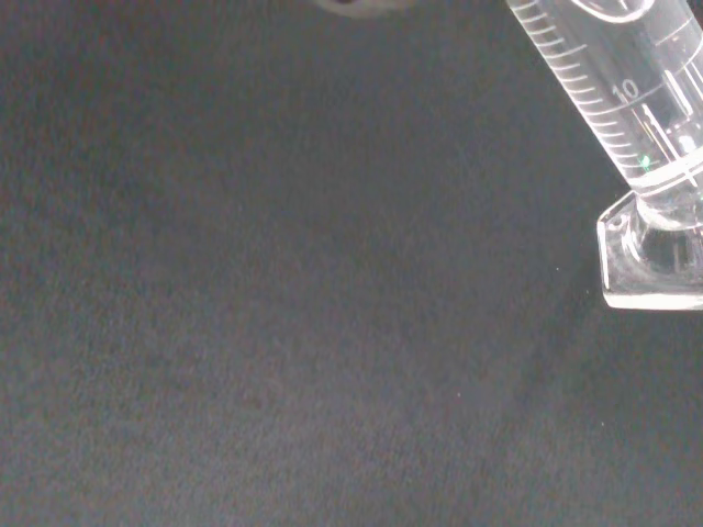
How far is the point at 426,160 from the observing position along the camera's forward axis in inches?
10.70

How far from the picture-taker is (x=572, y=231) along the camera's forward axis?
28.9cm

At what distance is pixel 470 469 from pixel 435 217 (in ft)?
0.37

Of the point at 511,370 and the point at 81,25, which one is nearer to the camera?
the point at 81,25

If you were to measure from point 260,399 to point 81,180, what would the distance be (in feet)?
0.36

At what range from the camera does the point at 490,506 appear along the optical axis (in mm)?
302

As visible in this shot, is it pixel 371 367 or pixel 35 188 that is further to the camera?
pixel 371 367

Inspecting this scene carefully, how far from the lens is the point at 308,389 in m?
0.28

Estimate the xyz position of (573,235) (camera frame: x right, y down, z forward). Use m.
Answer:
(0.094, -0.013, 0.290)

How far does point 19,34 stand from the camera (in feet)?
0.77

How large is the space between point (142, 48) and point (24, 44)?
0.04m

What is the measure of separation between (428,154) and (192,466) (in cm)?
15.8

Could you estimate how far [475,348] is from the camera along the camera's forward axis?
0.29m

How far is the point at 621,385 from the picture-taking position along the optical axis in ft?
1.00

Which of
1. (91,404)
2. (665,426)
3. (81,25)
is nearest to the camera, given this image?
(81,25)

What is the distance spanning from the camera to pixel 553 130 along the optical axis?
0.28 metres

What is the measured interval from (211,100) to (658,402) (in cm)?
23.7

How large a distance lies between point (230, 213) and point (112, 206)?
4.3 cm

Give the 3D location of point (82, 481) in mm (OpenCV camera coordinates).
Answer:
(-106, 85, 264)

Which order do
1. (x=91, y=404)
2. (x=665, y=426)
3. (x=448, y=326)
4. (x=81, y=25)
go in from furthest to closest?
(x=665, y=426) → (x=448, y=326) → (x=91, y=404) → (x=81, y=25)

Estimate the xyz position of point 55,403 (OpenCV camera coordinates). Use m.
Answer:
(-0.114, 0.053, 0.257)

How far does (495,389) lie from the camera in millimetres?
293

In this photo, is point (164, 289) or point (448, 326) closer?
point (164, 289)
